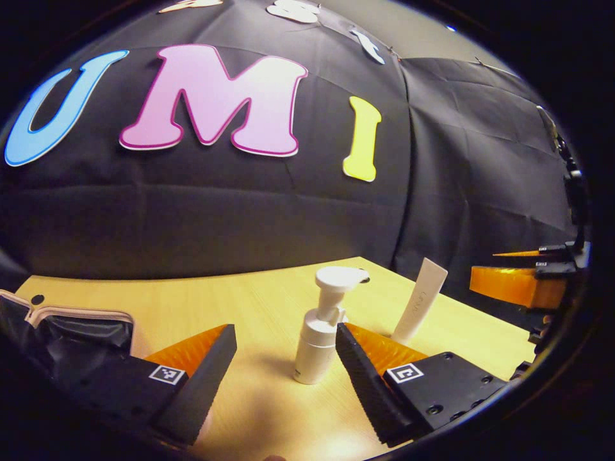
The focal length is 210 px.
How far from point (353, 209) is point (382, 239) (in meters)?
0.235

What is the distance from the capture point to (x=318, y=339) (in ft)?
0.561

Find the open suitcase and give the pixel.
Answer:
(67, 326)

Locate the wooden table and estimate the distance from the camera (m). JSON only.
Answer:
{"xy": [259, 307], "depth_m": 0.378}

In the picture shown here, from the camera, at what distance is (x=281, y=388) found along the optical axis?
0.198 metres

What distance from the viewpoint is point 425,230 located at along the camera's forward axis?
0.783 meters

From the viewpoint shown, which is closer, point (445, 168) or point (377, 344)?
point (377, 344)

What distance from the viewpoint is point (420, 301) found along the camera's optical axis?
252 mm

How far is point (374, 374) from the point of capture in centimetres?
6.9

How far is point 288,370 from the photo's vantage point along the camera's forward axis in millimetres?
235

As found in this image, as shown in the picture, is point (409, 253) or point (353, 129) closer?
point (353, 129)

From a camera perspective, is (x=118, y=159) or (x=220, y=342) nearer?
(x=220, y=342)

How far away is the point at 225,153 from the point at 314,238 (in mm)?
335

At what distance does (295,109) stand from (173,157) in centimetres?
29.1

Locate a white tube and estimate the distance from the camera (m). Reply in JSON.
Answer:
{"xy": [419, 308], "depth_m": 0.251}

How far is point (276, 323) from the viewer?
342mm

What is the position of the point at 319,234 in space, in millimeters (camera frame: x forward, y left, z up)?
(560, -35, -11)

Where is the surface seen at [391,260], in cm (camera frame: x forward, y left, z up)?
(84.4, -37.4, -14.9)

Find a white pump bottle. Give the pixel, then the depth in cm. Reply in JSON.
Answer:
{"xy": [321, 333], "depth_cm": 16.8}

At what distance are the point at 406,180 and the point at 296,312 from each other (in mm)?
700

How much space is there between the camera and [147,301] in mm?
293
